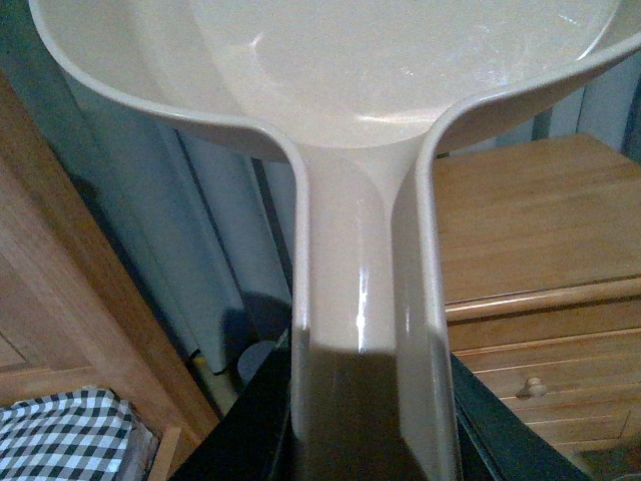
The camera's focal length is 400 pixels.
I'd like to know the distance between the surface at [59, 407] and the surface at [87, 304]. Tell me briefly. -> Close to 18.6 centimeters.
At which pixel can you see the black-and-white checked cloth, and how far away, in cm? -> [65, 436], 46.2 centimeters
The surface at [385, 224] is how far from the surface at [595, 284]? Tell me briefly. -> Roughly 46.4 centimeters.
